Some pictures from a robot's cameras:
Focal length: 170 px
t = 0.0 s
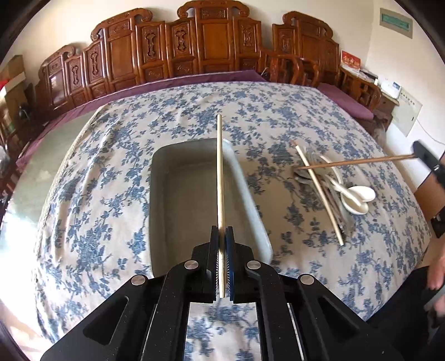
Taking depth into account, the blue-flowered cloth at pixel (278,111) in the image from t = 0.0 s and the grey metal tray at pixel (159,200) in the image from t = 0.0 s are 40.6 cm apart.
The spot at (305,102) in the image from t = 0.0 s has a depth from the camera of 50.6 cm.
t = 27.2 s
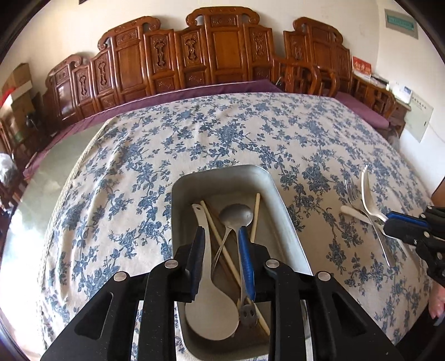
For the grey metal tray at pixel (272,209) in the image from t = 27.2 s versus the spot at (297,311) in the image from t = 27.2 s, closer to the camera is the spot at (297,311) in the image from t = 27.2 s.
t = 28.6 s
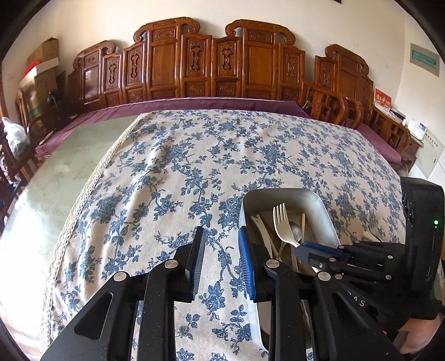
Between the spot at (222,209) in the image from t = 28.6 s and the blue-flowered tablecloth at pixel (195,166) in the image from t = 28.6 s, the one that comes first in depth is the spot at (222,209) in the image from t = 28.6 s.
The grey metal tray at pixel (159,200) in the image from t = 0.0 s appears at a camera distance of 23.5 cm.
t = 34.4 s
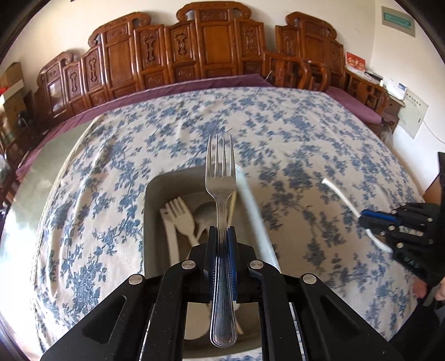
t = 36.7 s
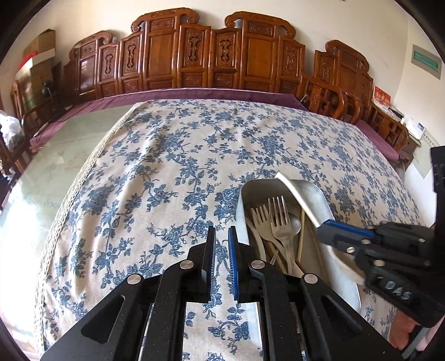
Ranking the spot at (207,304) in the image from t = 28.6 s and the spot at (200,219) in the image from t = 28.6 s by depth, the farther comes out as the spot at (200,219) in the image from t = 28.6 s.
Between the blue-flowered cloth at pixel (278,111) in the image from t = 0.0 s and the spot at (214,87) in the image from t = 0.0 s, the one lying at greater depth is the spot at (214,87) in the image from t = 0.0 s.
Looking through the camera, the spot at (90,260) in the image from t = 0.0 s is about 18.8 cm away.
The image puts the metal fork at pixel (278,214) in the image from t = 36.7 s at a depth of 22.1 cm.
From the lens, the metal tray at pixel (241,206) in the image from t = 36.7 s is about 19.3 cm away.
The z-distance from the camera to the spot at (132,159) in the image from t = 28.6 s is 36.4 cm.
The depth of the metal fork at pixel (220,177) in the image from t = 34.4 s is 15.1 cm.
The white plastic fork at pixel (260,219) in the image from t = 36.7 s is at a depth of 22.0 cm.
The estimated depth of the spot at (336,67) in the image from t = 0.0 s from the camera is 102.3 cm.
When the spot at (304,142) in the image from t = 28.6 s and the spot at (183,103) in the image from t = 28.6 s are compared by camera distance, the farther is the spot at (183,103) in the image from t = 28.6 s.
